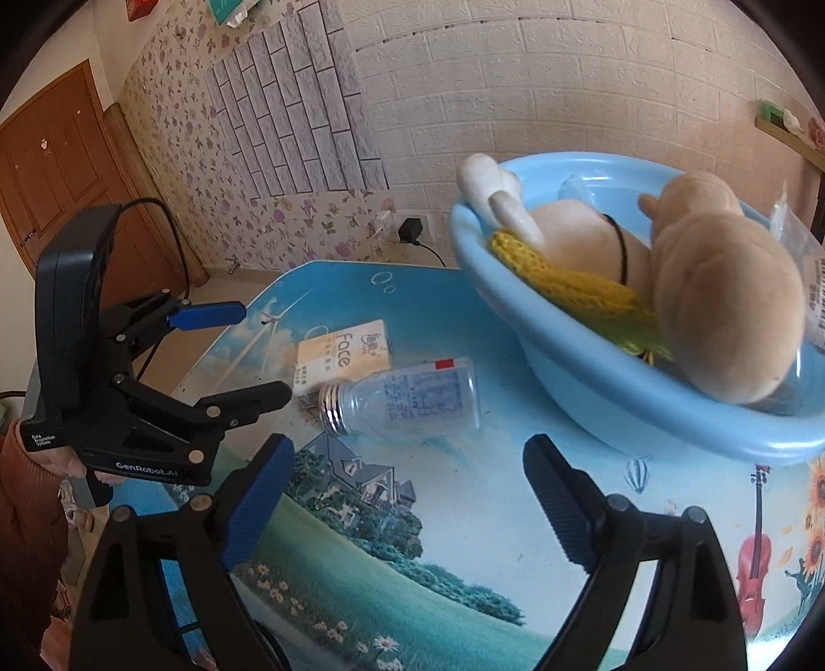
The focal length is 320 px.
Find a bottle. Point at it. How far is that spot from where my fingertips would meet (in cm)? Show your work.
Where the fingertips would meet: at (411, 435), depth ≈ 12.9 cm
Bottle: at (431, 399), depth ≈ 14.8 cm
Forward = object depth - fingertip depth = 14.8 - 12.9 = 1.9 cm
Right of the fingertips ≈ 0.9 cm
Down from the fingertips ≈ -1.2 cm
Straight-line distance = √(forward² + right² + down²) = √(1.9² + 0.9² + (-1.2)²) = 2.4 cm
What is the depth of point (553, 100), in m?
0.420
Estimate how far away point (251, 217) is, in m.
1.134
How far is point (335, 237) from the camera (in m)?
1.014
